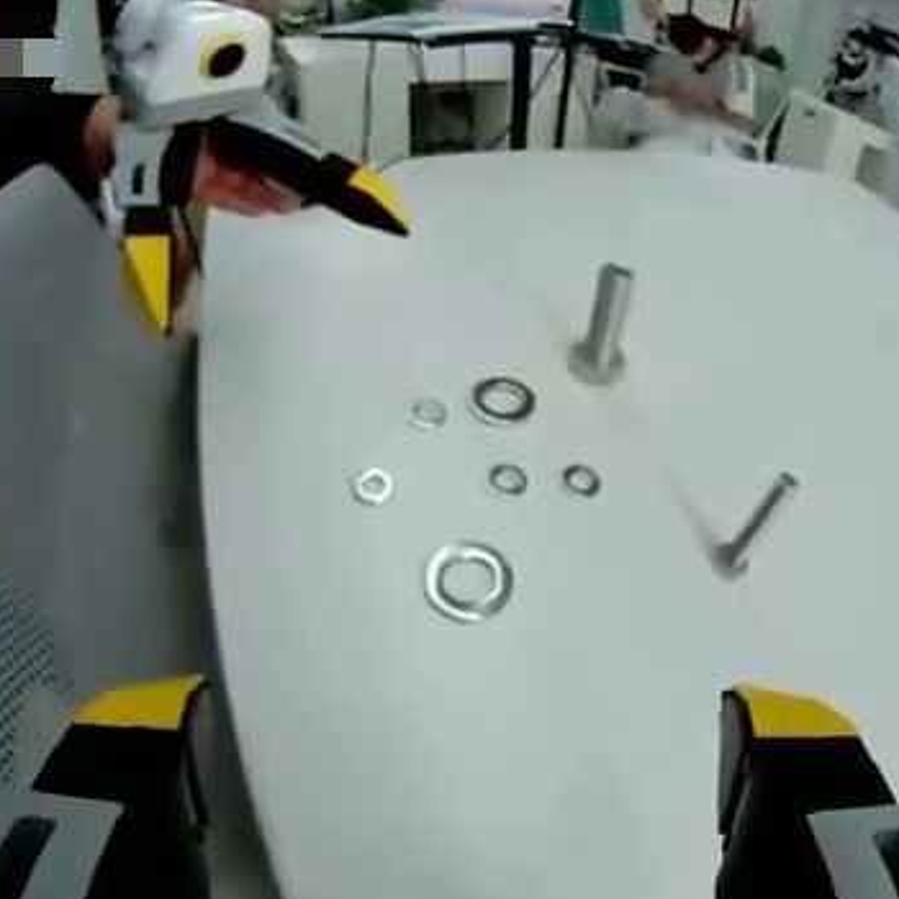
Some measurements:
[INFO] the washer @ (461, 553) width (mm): 36
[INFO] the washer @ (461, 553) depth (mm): 229
